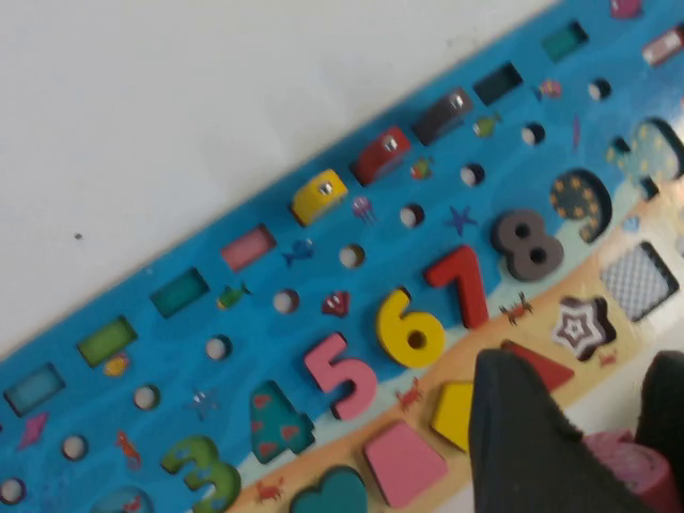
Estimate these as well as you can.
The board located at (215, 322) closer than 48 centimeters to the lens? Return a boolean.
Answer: True
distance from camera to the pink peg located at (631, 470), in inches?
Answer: That's 4.4 inches.
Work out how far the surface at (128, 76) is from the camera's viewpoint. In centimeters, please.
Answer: 32.2 centimeters from the camera.
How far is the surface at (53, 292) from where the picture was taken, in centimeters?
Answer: Maybe 30.4 centimeters.
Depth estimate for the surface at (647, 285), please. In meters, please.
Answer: It's 0.336 meters away.
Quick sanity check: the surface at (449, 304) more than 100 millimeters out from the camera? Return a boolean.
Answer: True
